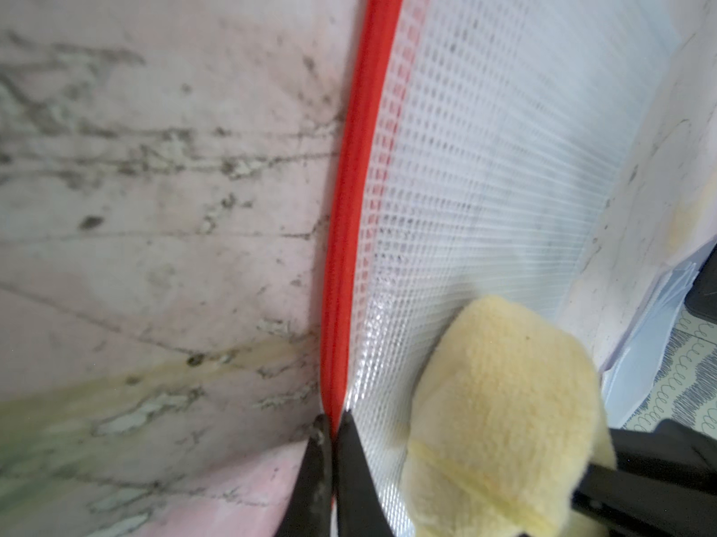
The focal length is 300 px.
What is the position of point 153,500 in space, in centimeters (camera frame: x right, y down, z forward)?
(-4.9, 5.2, 6.9)

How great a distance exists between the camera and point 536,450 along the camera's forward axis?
0.293ft

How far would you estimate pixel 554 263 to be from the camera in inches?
6.13

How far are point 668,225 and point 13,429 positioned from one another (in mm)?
392

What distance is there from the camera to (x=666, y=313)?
437 millimetres

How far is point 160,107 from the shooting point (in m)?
0.05

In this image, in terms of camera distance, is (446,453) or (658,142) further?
(658,142)

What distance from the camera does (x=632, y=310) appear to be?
0.31 m

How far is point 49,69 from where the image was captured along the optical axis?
0.123ft

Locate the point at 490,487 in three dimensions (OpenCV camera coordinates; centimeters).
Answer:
(3.7, 5.8, 8.9)

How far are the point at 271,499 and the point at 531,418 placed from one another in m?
0.08

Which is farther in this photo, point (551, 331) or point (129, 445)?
point (551, 331)

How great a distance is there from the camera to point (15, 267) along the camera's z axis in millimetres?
42

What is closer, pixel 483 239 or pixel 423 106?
pixel 423 106

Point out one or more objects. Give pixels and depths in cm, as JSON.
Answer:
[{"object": "folded yellow cloth", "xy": [502, 395], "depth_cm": 9.7}]

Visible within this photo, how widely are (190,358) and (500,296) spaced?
107 mm

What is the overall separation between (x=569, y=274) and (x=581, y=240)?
0.060 feet

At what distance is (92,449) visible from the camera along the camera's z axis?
0.187 feet
